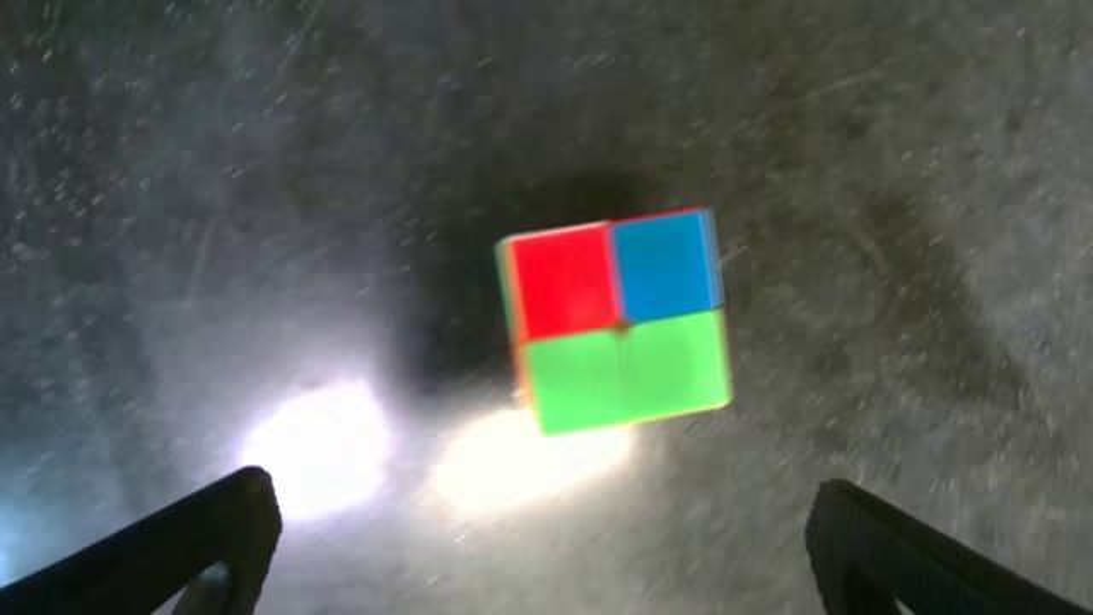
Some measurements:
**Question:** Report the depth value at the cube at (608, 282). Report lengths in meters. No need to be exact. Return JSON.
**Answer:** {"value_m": 0.14}

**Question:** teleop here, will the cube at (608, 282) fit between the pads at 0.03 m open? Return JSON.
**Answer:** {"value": false}

